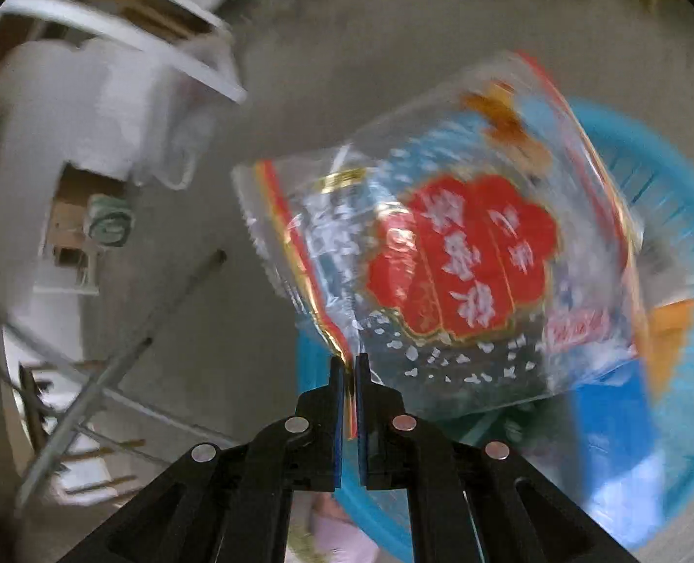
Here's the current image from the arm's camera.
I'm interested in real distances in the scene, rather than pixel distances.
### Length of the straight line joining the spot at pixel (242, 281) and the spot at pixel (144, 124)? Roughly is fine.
88 cm

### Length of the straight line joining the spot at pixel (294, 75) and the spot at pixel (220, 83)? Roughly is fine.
18 cm

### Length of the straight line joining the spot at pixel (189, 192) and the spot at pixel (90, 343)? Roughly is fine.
90 cm

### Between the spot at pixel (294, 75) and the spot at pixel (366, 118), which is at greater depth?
the spot at pixel (294, 75)

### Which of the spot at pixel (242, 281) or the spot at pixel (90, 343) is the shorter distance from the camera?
the spot at pixel (242, 281)

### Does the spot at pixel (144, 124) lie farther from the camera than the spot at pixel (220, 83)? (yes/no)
yes

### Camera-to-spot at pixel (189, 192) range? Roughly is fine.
60 cm

